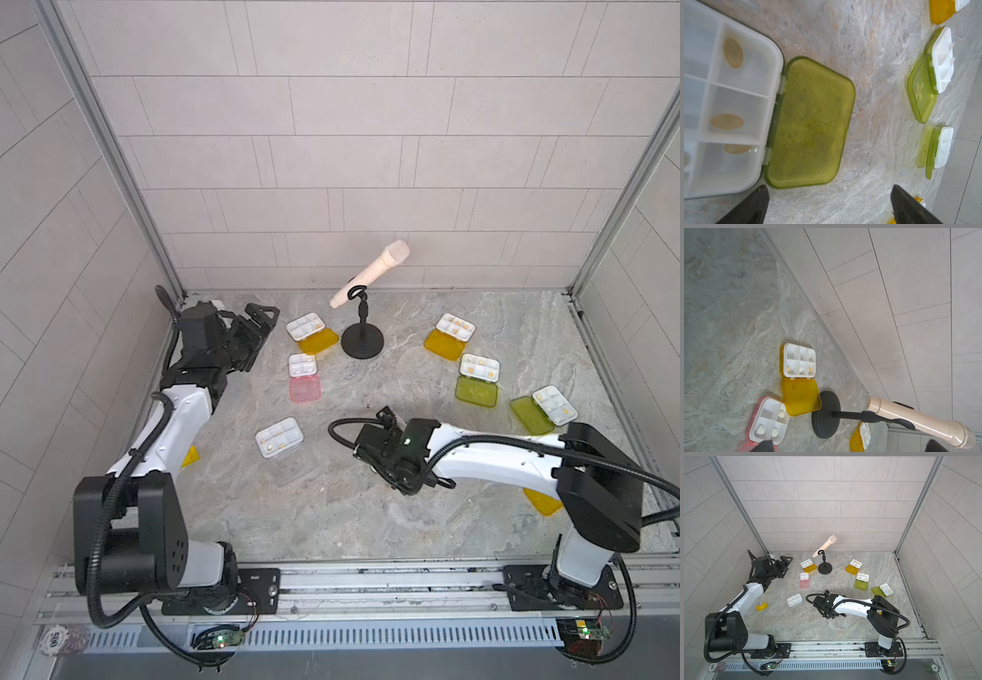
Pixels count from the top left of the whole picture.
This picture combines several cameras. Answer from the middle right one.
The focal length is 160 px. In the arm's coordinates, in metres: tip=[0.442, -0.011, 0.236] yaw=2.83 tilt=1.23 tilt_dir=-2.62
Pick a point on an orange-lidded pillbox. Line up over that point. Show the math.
Orange-lidded pillbox: pixel (800, 358)
Spot straight below the gripper: (691, 427)
Error right in the image ≈ 0.140 m
Error up in the image ≈ 0.112 m
Image right, in the arm's axes = (cos(yaw), sin(yaw)) = (cos(2.83), sin(2.83)) = (-0.952, 0.307)
Image up, in the arm's axes = (-sin(yaw), cos(yaw)) = (-0.307, -0.952)
Move = error right * image right + error up * image up = 0.140 * (-0.952, 0.307) + 0.112 * (-0.307, -0.952) = (-0.168, -0.064) m
New position = tip + move = (0.442, -0.011) + (-0.168, -0.064) = (0.274, -0.075) m
Length of the move = sqrt((-0.168)^2 + (-0.064)^2) = 0.180 m
Already lined up (within 0.02 m)? 0.180 >= 0.02, so no
